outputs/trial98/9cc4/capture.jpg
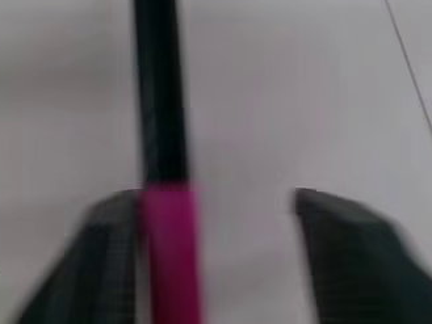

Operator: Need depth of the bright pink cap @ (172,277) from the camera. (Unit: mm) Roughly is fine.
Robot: 96 mm.
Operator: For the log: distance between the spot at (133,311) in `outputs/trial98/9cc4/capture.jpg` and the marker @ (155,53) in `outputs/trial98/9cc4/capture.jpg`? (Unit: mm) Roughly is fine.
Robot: 49 mm.
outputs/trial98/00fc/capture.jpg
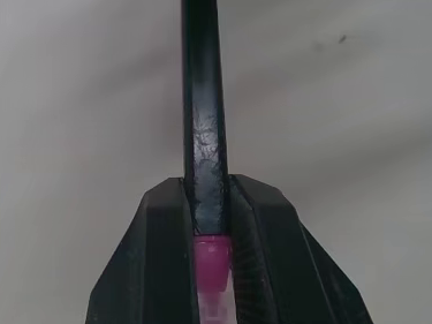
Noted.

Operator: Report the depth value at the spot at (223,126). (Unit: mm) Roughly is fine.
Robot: 100 mm.
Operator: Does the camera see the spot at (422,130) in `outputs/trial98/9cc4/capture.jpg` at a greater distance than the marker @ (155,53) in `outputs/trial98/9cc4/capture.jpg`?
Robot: Yes.
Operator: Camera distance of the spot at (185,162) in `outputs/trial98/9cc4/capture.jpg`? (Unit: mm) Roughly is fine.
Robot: 103 mm.
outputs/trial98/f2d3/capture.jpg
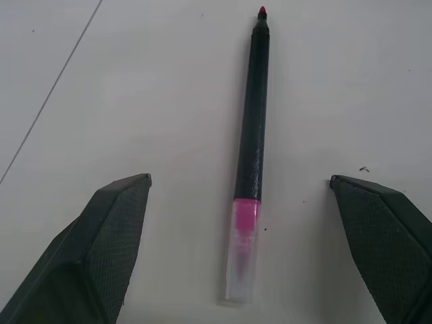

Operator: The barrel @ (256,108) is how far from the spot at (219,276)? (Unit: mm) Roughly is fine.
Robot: 68 mm.
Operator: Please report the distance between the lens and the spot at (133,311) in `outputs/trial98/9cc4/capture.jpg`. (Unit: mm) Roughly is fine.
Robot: 72 mm.
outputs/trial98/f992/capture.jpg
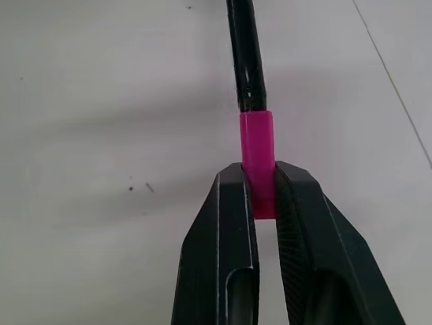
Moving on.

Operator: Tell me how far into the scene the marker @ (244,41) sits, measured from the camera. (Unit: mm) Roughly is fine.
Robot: 93 mm.
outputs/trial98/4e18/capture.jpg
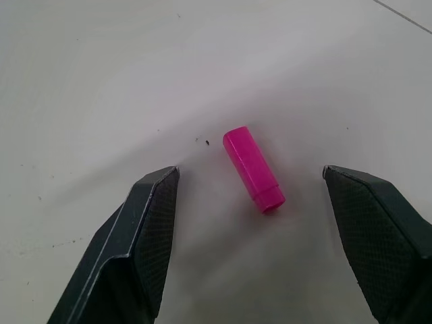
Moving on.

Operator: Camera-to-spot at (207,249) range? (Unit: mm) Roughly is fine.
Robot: 94 mm.
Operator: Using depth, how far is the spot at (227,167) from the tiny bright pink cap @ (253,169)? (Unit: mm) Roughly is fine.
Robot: 17 mm.
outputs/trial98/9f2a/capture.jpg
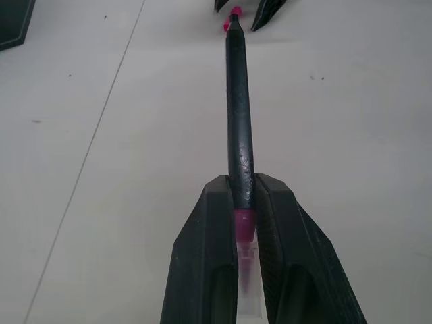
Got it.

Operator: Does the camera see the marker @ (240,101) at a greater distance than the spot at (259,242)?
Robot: Yes.
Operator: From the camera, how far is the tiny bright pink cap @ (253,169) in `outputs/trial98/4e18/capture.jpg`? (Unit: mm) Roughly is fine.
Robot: 95 mm.
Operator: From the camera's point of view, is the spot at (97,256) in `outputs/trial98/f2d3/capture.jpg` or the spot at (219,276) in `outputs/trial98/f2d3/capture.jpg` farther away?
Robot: The spot at (219,276) in `outputs/trial98/f2d3/capture.jpg`.
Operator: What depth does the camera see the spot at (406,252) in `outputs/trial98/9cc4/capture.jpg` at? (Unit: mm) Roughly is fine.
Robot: 79 mm.
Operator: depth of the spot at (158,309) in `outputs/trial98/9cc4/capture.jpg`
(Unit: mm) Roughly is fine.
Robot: 95 mm.
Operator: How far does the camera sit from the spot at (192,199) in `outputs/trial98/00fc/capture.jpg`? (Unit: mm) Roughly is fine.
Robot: 94 mm.
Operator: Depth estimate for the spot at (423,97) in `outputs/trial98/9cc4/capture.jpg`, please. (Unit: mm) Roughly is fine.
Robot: 243 mm.
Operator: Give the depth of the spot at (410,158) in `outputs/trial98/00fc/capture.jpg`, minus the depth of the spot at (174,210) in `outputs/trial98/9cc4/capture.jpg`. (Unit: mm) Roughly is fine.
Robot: 64 mm.
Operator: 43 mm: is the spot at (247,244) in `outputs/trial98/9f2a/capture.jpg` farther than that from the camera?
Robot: Yes.
